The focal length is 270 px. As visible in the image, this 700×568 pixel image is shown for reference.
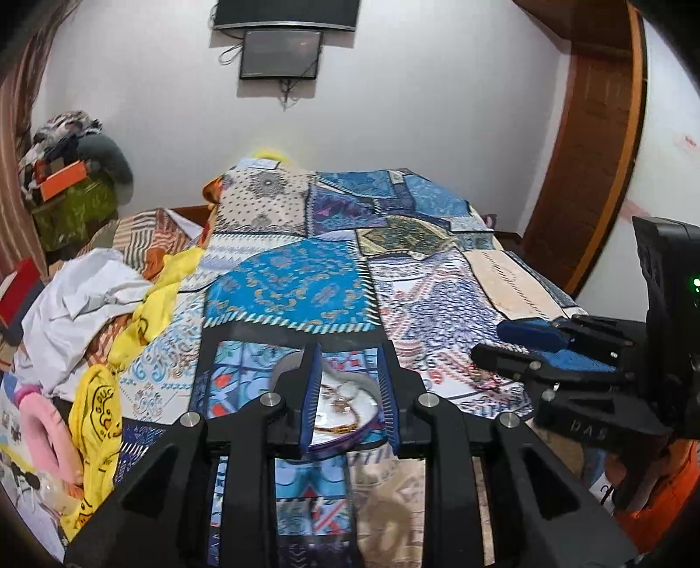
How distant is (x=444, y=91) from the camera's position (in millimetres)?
1260

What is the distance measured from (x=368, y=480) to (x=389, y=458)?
1.00 inches

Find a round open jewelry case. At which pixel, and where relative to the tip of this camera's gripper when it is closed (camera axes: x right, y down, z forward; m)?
(346, 411), offset (-0.003, 0.073, 0.076)

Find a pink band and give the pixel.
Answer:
(40, 428)

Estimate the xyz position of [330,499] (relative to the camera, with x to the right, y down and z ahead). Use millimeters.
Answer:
(-15, 165, 154)

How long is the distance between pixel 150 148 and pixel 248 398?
1593 millimetres

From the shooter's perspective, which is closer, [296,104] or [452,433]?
[452,433]

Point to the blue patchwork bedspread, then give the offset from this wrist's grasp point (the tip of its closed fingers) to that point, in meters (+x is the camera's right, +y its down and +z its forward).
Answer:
[289, 284], offset (-0.084, -0.031, 0.233)

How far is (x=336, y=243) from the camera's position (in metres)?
0.52

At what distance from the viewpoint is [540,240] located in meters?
1.82

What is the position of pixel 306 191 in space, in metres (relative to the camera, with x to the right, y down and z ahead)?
(-0.115, -0.235, 0.669)

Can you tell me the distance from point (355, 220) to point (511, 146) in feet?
5.58

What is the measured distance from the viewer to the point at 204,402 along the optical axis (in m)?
0.21

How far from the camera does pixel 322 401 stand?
0.21 m

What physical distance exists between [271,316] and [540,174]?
2.41 meters

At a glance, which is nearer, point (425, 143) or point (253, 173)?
point (253, 173)

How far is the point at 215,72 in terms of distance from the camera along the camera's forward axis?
94.0 cm

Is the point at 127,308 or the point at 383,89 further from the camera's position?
the point at 383,89

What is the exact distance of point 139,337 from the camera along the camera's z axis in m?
0.34

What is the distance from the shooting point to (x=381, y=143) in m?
1.43
